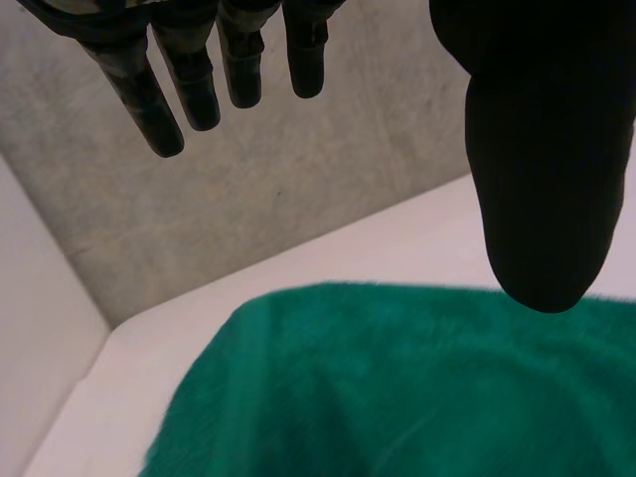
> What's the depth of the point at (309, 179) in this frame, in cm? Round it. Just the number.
69
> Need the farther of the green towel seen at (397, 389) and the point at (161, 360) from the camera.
point at (161, 360)
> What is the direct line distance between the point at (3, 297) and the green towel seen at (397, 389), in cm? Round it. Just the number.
46
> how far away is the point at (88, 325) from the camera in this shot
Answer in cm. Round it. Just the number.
60
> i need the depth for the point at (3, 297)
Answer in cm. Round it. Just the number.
45
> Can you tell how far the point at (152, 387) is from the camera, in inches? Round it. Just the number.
17
